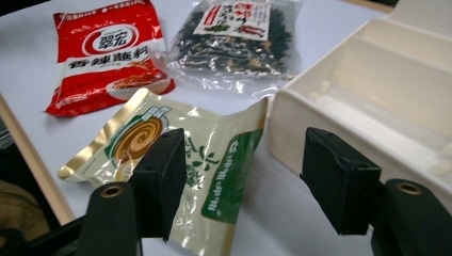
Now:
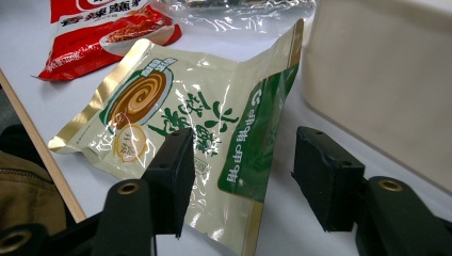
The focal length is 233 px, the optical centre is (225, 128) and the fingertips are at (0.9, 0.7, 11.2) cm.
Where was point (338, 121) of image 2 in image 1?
[292, 169]
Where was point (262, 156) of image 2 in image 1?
[236, 191]
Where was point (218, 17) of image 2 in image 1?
[205, 77]
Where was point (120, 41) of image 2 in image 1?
[124, 88]
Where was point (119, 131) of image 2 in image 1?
[122, 165]
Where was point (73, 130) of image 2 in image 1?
[79, 161]
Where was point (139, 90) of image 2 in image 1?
[139, 132]
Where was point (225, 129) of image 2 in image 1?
[208, 169]
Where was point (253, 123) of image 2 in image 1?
[230, 166]
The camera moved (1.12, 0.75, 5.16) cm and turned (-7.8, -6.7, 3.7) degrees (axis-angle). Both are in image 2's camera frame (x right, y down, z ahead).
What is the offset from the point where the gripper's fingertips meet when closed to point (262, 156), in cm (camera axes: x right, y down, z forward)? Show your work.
In image 1: (236, 191)
Lens distortion: small
Without the rotation = (236, 191) rotated by (7.8, 6.7, -3.7) degrees = (266, 157)
Shift in x = 266 - 262 = 4 px, too small to triangulate
Depth ≈ 11.8 cm
Right of the camera = (x - centre x) × depth / focal length = (262 - 225) × 11.8 / 233 = 1.9 cm
Down from the camera = (y - centre y) × depth / focal length = (156 - 128) × 11.8 / 233 = 1.4 cm
Offset = (right, down, depth) - fingertips = (1.9, 1.4, 11.8) - (0.9, 0.7, 11.2) = (1.0, 0.7, 0.6) cm
Between the fingers? yes
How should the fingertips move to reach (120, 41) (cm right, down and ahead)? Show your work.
In image 1: (124, 88)
Lens distortion: small
Without the rotation = (124, 88) rotated by (7.8, 6.7, -3.7) degrees = (149, 63)
Shift in x = 149 - 120 = 29 px
Pixels from centre = 149 - 225 = -76 px
Depth = (focal length × move right - pixels from centre × move ahead) / shift = (233 × 1.12 - (-76) × 5.16) / 29 = (260.96 - (-392.16)) / 29 = 653.12 / 29 = 22.5 cm
Right of the camera = (x - centre x) × depth / focal length = (120 - 225) × 22.5 / 233 = -10.1 cm
Down from the camera = (y - centre y) × depth / focal length = (41 - 128) × 22.5 / 233 = -8.4 cm
Offset = (right, down, depth) - fingertips = (-10.1, -8.4, 22.5) - (0.9, 0.7, 11.2) = (-11.0, -9.1, 11.3) cm
Between the fingers? no
